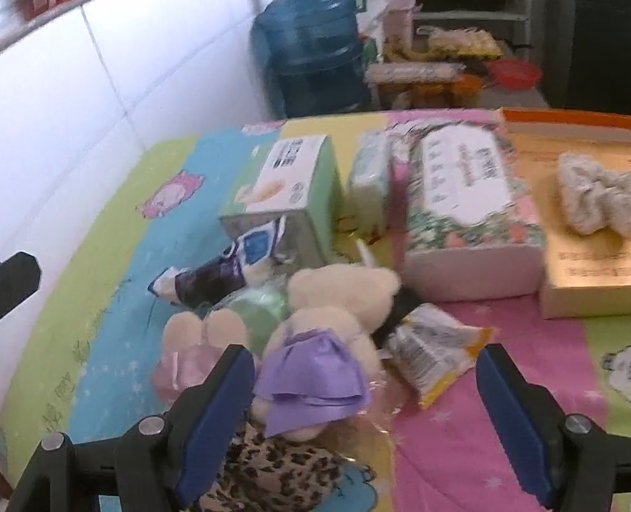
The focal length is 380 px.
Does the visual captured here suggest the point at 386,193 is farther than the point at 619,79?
No

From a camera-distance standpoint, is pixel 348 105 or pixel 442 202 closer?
pixel 442 202

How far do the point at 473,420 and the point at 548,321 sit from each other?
0.08 m

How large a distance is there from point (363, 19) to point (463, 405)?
1284 millimetres

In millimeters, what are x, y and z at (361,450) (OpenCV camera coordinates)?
(22, 109, 188)

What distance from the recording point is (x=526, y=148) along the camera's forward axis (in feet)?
1.05

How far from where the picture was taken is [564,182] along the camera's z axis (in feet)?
0.78

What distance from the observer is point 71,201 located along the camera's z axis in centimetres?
40.3

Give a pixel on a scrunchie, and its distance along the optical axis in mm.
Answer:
[607, 197], 212 mm

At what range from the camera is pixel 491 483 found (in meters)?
0.15

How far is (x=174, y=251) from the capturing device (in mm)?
342

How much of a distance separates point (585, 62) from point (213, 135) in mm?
1848

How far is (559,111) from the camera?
30.2cm

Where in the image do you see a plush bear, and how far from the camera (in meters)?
(336,304), 0.190 meters

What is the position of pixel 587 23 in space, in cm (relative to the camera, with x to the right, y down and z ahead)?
(124.1, -111.8, 115.7)

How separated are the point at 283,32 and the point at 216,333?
89.8 centimetres

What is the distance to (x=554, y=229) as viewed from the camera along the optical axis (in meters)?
0.24

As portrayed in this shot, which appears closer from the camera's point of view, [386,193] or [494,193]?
[494,193]

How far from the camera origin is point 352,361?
159 millimetres
